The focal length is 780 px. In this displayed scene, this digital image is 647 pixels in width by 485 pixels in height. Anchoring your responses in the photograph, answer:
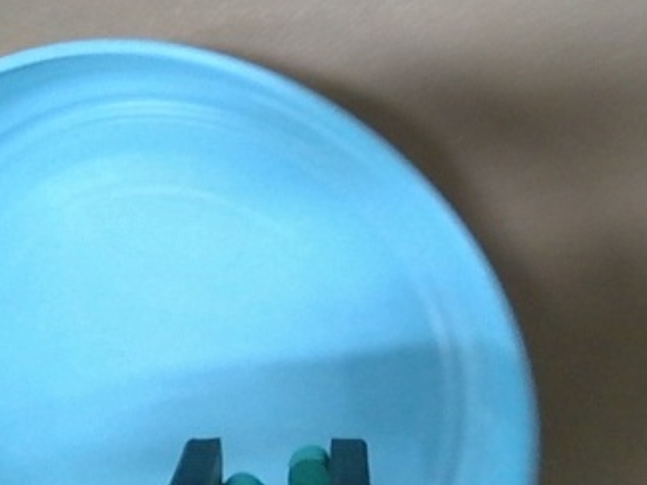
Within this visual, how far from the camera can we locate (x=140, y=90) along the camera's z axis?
18.7 cm

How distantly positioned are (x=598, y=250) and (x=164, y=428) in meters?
0.128

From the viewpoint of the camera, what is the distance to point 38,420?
23.0cm

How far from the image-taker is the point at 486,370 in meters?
0.186

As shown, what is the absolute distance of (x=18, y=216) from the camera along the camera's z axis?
0.211 metres

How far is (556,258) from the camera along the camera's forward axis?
0.197 m

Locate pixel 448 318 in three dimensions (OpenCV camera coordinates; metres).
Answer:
(0.030, 0.018, 0.189)

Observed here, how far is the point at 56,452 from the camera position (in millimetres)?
232

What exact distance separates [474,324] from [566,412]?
4.7cm

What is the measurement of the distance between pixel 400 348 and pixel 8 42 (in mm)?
134

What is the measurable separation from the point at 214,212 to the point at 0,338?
7.8cm

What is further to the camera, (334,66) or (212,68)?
(334,66)

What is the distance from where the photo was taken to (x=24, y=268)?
217 millimetres

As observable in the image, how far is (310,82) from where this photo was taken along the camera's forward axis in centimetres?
19.5

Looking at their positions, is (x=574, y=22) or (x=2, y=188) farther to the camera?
(x=2, y=188)

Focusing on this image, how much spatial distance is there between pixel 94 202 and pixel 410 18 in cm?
9.5

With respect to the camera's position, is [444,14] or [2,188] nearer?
[444,14]

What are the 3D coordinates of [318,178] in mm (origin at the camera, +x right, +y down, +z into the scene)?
(-1, -16, 189)

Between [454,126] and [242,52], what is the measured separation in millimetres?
57

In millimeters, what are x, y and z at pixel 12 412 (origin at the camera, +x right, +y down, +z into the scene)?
(-92, 50, 231)

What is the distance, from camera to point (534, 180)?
193mm
